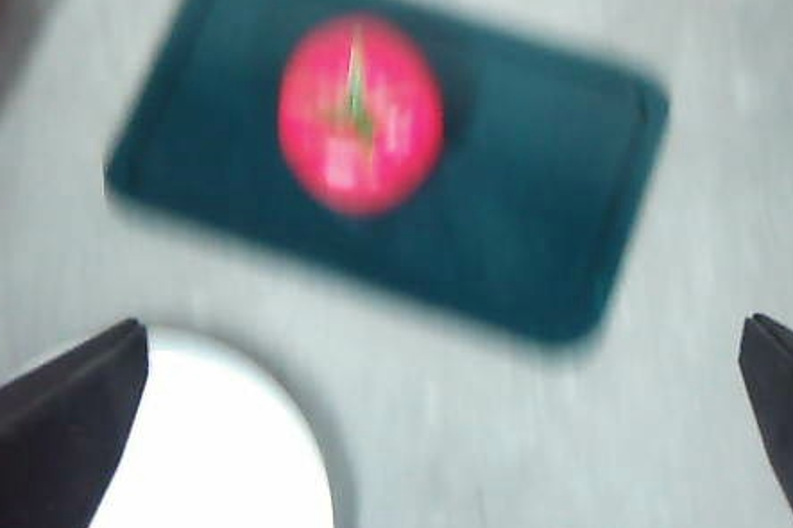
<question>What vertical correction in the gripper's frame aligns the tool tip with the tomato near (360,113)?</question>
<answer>down 41 mm</answer>
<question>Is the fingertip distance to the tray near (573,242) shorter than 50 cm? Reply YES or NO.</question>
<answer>YES</answer>
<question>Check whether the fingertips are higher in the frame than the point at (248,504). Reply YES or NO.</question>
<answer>YES</answer>
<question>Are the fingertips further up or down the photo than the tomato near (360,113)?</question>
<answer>down</answer>
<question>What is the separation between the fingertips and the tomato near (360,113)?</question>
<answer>237 mm</answer>
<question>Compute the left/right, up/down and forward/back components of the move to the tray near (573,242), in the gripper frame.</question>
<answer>right 66 mm, down 121 mm and forward 262 mm</answer>
